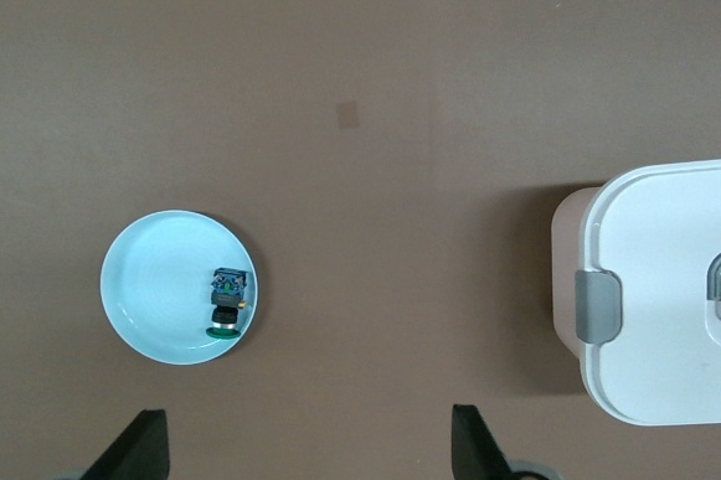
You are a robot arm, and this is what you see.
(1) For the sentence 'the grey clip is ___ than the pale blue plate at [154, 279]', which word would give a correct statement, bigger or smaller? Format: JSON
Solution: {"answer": "smaller"}
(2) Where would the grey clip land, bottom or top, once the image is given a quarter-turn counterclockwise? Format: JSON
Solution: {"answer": "top"}
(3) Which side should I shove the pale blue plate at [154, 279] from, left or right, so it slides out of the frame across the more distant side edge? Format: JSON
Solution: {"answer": "left"}
